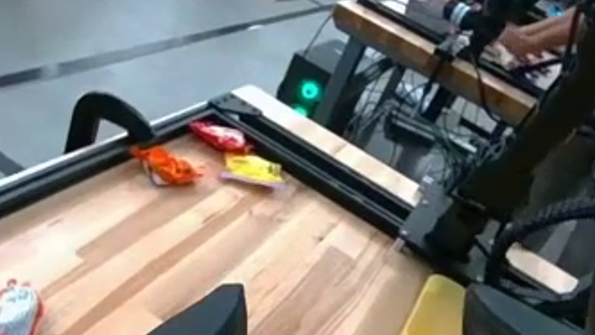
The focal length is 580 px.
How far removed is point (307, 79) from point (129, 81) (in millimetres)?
966

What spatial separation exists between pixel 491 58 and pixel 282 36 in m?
2.57

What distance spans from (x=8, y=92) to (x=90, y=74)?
0.44 m

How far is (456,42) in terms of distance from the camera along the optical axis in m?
1.82

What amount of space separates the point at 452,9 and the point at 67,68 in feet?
6.01

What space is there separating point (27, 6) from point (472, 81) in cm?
243.3

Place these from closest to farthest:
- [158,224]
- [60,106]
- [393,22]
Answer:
[158,224] → [393,22] → [60,106]

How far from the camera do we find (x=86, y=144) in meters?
0.71

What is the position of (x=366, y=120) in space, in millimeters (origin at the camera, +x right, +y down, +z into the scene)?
(335, -221, 2839)

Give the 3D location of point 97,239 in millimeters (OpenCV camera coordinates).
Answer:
(-191, 69, 554)

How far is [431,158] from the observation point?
9.817 feet

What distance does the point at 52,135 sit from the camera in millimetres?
2236

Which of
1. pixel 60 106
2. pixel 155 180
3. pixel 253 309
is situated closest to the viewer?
pixel 253 309

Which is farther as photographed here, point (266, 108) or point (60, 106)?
point (60, 106)

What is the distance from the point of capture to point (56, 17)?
3.13 meters

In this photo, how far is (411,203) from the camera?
84.2 cm

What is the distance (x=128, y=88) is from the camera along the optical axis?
2764 mm

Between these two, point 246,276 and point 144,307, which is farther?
point 246,276

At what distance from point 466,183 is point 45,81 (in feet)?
7.56

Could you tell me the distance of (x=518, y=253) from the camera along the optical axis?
851 millimetres

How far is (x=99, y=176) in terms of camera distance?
25.03 inches

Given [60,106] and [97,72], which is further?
[97,72]

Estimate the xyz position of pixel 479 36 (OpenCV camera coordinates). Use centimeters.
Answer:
(54.4, -38.8, 175.9)
